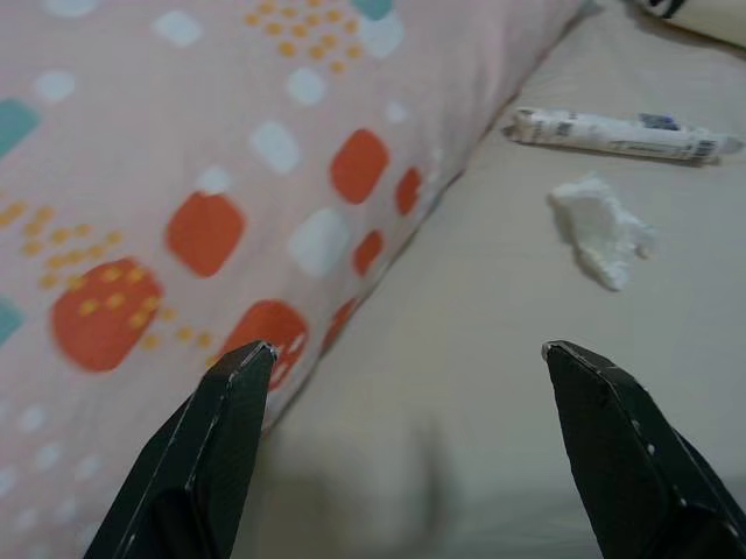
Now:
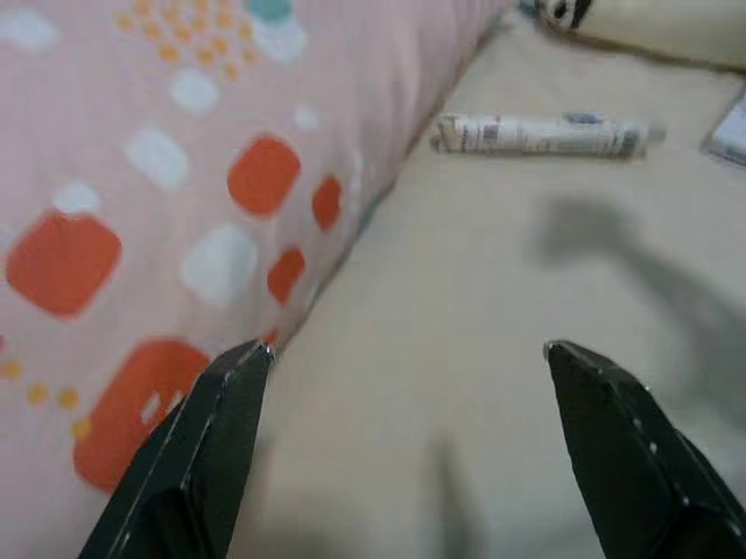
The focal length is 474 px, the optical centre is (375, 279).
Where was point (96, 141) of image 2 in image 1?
[229, 131]
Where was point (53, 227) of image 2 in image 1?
[197, 204]
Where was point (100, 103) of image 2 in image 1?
[232, 96]
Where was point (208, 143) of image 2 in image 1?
[315, 135]
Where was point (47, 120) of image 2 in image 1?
[193, 111]
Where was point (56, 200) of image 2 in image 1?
[199, 182]
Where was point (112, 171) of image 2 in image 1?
[240, 158]
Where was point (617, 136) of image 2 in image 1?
[691, 143]
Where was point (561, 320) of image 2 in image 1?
[605, 317]
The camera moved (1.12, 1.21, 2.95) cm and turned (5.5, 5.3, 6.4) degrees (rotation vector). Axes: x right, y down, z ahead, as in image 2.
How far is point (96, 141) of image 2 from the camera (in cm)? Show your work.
In image 1: (229, 131)
Lens distortion: small
Corrected for the turn = (229, 131) rotated by (-5.5, -5.3, -6.4) degrees = (170, 195)
Disparity in x = 170 - 96 = 74 px
Pixels from centre = 170 - 375 = -205 px
Depth = (focal length * move right - pixels from centre * move ahead) / disparity = (474 * 1.12 - (-205) * 2.95) / 74 = (530.88 - (-604.75)) / 74 = 1135.63 / 74 = 15.3 cm
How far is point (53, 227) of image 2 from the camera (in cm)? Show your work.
In image 1: (197, 204)
Lens distortion: small
Corrected for the turn = (197, 204) rotated by (-5.5, -5.3, -6.4) degrees = (142, 271)
Disparity in x = 142 - 53 = 89 px
Pixels from centre = 142 - 375 = -233 px
Depth = (focal length * move right - pixels from centre * move ahead) / disparity = (474 * 1.12 - (-233) * 2.95) / 89 = (530.88 - (-687.35)) / 89 = 1218.23 / 89 = 13.7 cm
